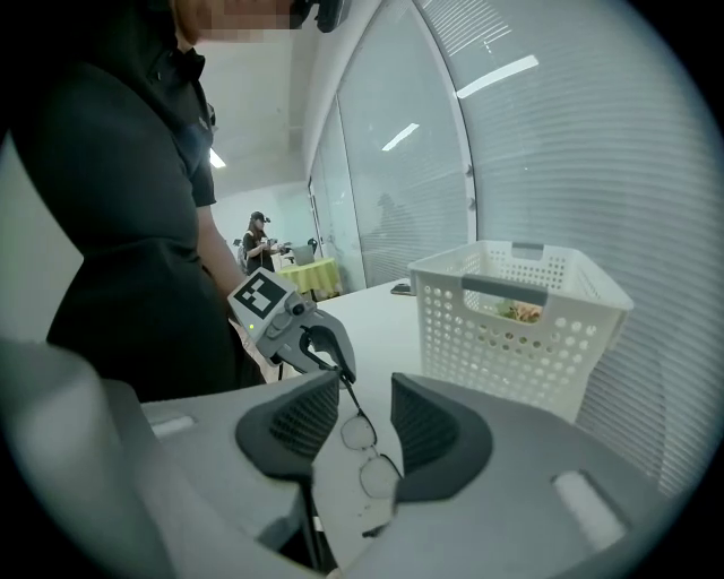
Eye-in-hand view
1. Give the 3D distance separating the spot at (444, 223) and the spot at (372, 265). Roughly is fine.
81 cm.
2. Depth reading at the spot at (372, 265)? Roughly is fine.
138 cm.
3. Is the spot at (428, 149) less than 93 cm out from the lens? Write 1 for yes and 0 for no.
1
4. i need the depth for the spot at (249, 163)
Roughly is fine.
282 cm.
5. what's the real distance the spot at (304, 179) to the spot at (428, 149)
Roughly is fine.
373 cm.
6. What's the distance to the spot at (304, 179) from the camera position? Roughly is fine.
335 cm.
